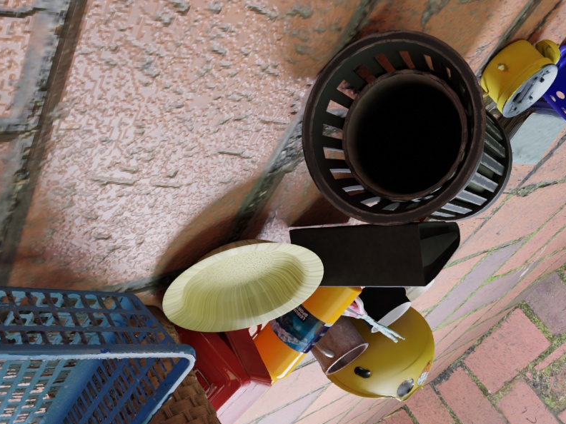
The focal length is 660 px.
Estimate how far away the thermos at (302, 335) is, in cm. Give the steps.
Edge pixels: (358, 287), (272, 382)
Physical size across the line of sight ~ 19.2 cm
Size in the image = sqrt((358 - 272)**2 + (382 - 287)**2) = 128 px
Distance from the camera = focal length * physical size / size in the image = 660 * 19.2 / 128 = 99.0 cm
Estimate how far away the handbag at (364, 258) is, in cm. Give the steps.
Edge pixels: (290, 242), (460, 234)
Physical size across the line of sight ~ 22.0 cm
Size in the image = sqrt((460 - 290)**2 + (242 - 234)**2) = 170 px
Distance from the camera = focal length * physical size / size in the image = 660 * 22.0 / 170 = 85.4 cm
